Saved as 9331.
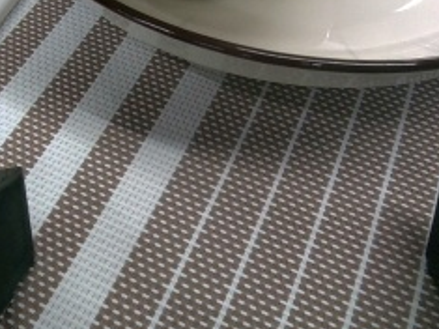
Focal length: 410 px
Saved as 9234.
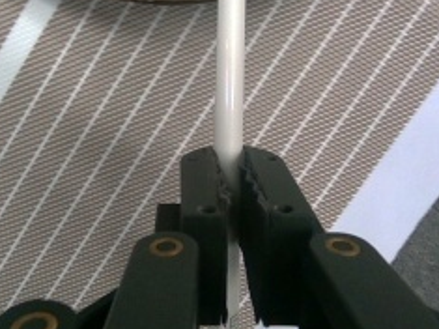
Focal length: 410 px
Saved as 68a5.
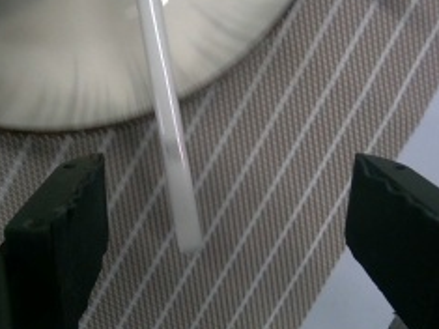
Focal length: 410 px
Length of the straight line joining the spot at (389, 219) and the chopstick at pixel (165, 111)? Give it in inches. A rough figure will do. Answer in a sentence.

The chopstick at pixel (165, 111) lies at a distance from the spot at (389, 219) of about 3in.

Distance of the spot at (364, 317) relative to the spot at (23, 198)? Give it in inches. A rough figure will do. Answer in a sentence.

Going straight from the spot at (23, 198) to the spot at (364, 317) covers 6in.

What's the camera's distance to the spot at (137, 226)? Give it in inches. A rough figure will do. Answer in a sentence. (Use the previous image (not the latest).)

The image puts the spot at (137, 226) at a depth of 7in.

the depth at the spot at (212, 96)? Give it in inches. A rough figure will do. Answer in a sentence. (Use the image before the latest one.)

The image puts the spot at (212, 96) at a depth of 7in.

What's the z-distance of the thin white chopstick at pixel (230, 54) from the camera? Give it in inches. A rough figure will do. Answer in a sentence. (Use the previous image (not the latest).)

The estimated depth of the thin white chopstick at pixel (230, 54) from the camera is 4in.

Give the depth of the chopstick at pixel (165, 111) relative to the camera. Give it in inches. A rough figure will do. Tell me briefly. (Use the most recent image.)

The scene depth at the chopstick at pixel (165, 111) is 5in.

